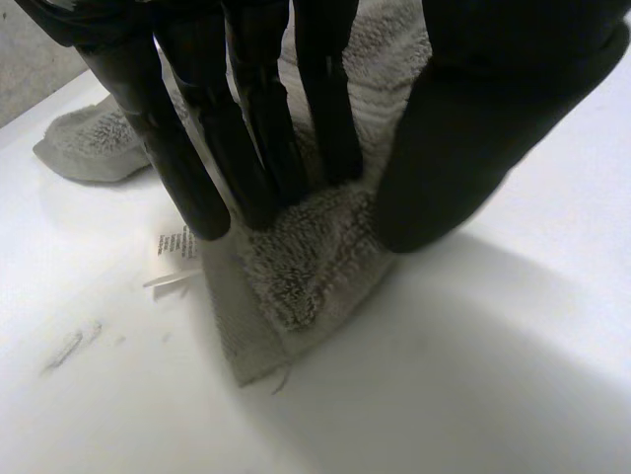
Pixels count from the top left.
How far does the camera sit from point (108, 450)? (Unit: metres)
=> 0.152m
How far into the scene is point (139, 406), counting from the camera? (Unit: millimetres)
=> 160mm
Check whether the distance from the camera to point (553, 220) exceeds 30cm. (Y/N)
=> N
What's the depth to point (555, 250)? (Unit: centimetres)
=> 16.8cm
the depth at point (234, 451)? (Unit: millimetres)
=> 142mm
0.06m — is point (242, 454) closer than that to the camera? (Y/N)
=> N
